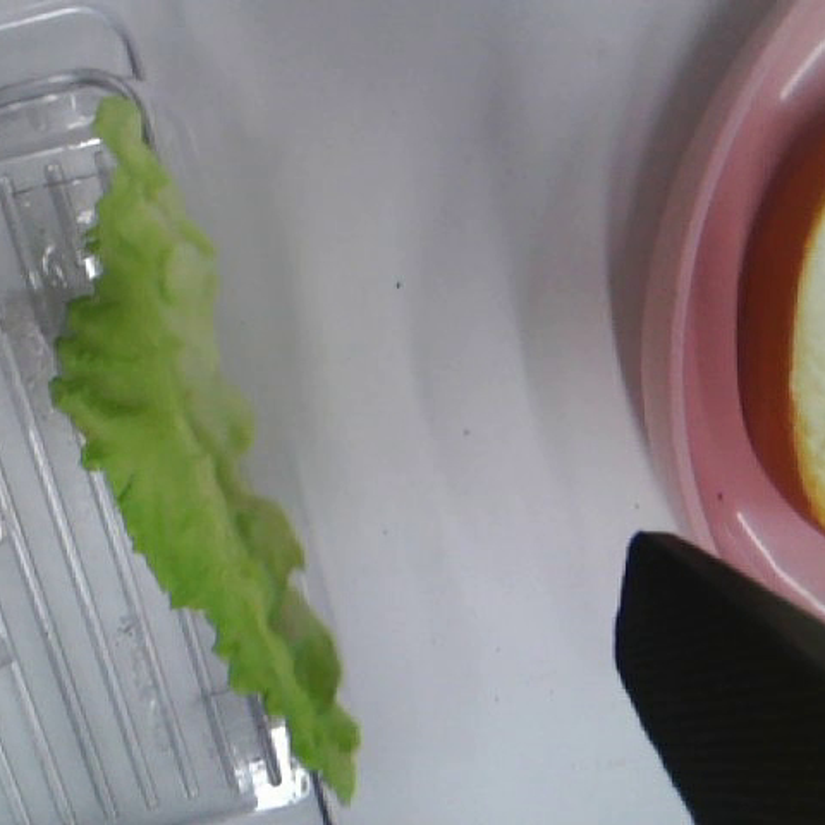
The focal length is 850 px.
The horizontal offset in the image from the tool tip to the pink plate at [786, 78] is 4 in right.
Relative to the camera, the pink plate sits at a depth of 7 in.
